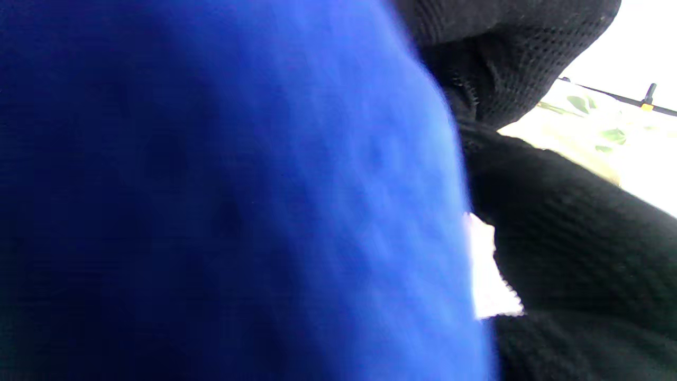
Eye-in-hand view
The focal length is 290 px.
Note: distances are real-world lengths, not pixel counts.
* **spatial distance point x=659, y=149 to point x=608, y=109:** 7.6 inches
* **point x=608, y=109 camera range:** 32.7 inches
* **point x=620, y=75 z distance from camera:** 34.8 inches
